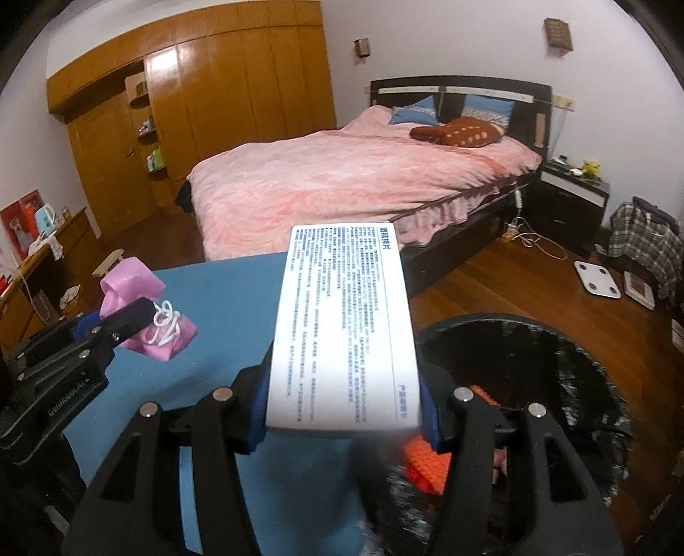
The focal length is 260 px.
Input: Estimate the distance from the camera to the spot at pixel x=514, y=317. Measure in centimeters.
Output: 31.6
Input: Estimate the distance from the camera to the spot at pixel x=476, y=111. Measure in centimeters.
Output: 142.7
Input: Estimate the distance from the camera to the spot at pixel x=276, y=402. Measure in centimeters.
Output: 8.2
Input: Estimate the distance from the camera to the spot at pixel x=410, y=156. Measure in centimeters.
Output: 101.3
